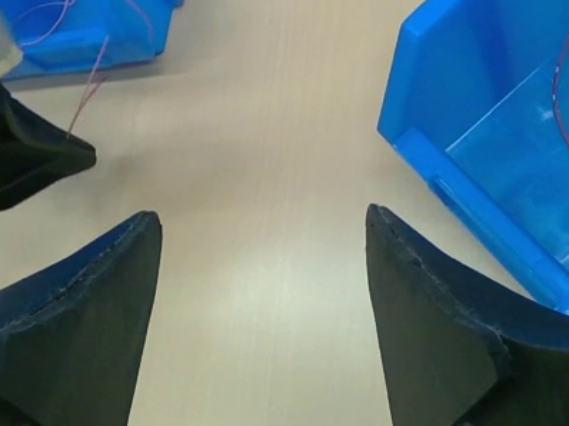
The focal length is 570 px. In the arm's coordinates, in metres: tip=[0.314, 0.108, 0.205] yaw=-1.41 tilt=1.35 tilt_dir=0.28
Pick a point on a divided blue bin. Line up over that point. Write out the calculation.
Divided blue bin: at (468, 115)
Going straight down, the gripper lands at: (424, 315)
Gap right in the picture ≈ 0.041 m
Gap up in the picture ≈ 0.096 m
Picture right, in the arm's axes = (cos(yaw), sin(yaw)) = (cos(-1.41), sin(-1.41)) = (0.160, -0.987)
Picture up, in the arm's axes = (-sin(yaw), cos(yaw)) = (0.987, 0.160)
Move = gap right · picture right + gap up · picture up = 0.041 · (0.160, -0.987) + 0.096 · (0.987, 0.160) = (0.101, -0.025) m
Target = tip + move = (0.314, 0.108) + (0.101, -0.025) = (0.415, 0.083) m
Distance to move = √(0.101² + (-0.025)²) = 0.104 m
Lined up already (within 0.02 m)? 0.104 ≥ 0.02, so no
